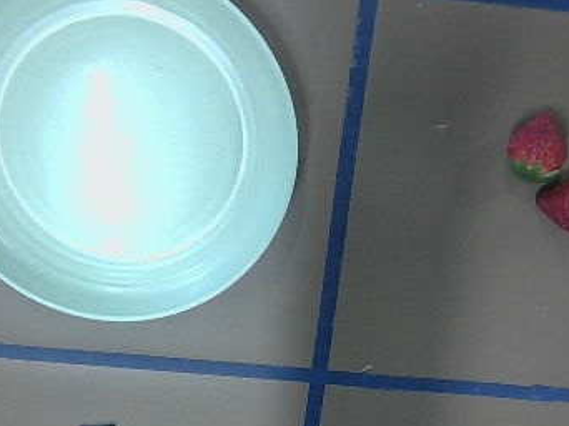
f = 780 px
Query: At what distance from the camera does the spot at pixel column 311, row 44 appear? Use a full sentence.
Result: The distance between the lens and the spot at pixel column 311, row 44 is 428 mm.
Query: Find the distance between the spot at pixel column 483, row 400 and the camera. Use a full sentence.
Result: Along the camera's viewing axis, the spot at pixel column 483, row 400 is 489 mm out.
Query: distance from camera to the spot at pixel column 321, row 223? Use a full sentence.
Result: Along the camera's viewing axis, the spot at pixel column 321, row 223 is 456 mm out.
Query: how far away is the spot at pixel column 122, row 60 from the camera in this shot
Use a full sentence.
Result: In this image, the depth of the spot at pixel column 122, row 60 is roughly 422 mm.
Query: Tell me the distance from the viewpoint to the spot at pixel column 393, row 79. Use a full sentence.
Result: The distance between the lens and the spot at pixel column 393, row 79 is 434 mm.
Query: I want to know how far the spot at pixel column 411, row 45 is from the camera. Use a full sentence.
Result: From the viewpoint of this photo, the spot at pixel column 411, row 45 is 429 mm away.
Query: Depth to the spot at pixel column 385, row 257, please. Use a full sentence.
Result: Measured from the camera, the spot at pixel column 385, row 257 is 462 mm away.
